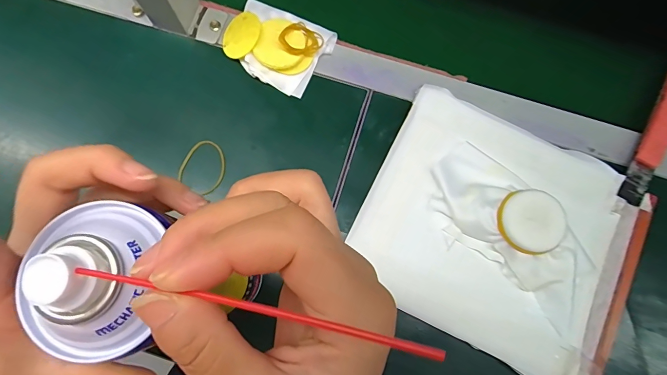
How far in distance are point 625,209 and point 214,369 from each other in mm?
389

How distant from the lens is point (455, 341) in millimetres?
332

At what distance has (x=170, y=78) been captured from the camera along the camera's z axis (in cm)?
38.4

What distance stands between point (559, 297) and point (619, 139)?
175 millimetres

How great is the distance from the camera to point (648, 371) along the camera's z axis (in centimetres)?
32.8

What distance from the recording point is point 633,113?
0.390 m

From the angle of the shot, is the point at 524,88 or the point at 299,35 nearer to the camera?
the point at 299,35

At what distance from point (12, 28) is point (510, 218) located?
1.791 feet

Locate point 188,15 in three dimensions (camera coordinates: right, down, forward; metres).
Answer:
(-0.151, -0.179, 0.392)

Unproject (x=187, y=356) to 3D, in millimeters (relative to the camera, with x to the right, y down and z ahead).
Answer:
(-44, 51, 115)

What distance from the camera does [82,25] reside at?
0.402m

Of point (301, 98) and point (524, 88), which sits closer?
point (301, 98)

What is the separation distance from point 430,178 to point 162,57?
29.8 cm

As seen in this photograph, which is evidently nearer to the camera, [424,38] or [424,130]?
[424,130]

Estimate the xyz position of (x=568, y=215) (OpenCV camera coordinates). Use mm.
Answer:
(213, 26, 340)

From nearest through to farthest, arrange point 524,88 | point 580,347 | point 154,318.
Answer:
point 154,318, point 580,347, point 524,88

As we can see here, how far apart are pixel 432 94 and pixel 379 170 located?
0.313 ft

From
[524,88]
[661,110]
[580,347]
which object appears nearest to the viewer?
[580,347]

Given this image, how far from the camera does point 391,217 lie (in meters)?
0.348

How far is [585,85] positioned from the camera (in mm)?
434

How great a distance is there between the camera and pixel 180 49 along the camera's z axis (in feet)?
1.298

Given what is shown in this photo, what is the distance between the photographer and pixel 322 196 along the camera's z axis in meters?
0.160

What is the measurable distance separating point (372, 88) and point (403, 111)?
0.134ft
